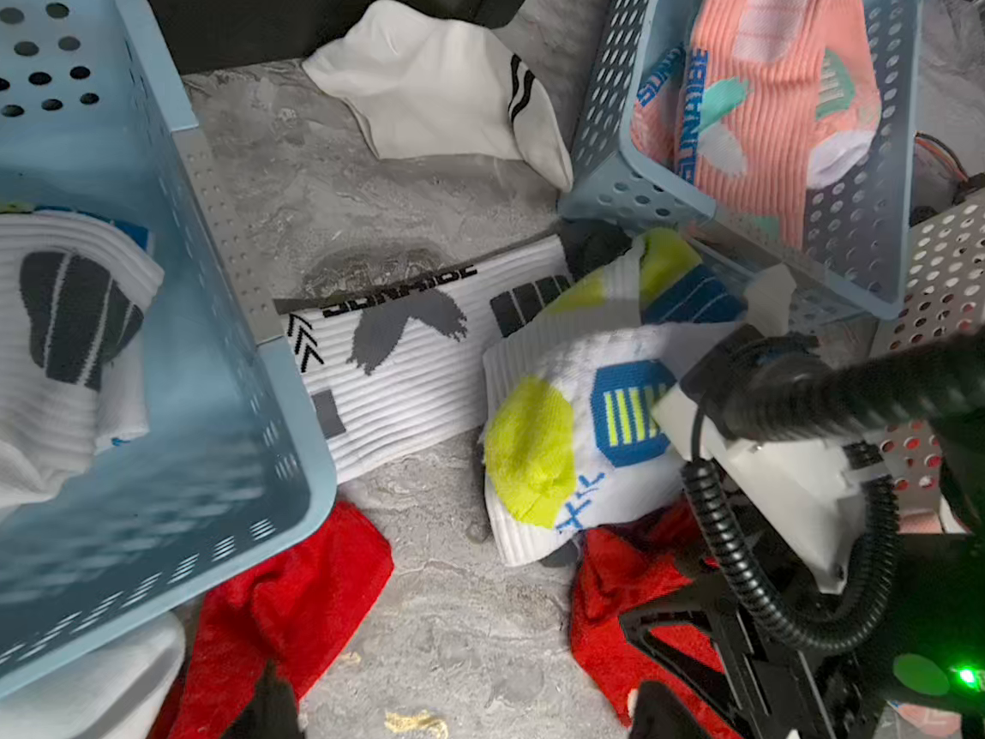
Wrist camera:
For a narrow frame that holds only half the photo, left or right, which half should go in so the salmon sock at (768, 27) is excluded?

left

Would tapping the blue basket at (202, 498) from the right move it closer to the middle of the image?

no

Would a block dropped immediately to the image-left of the salmon sock at (768, 27) crowd the space between the salmon sock at (768, 27) and the white sock at (437, 91)?

yes

Would tapping the blue basket at (202, 498) from the left move it closer to the middle of the image?

yes

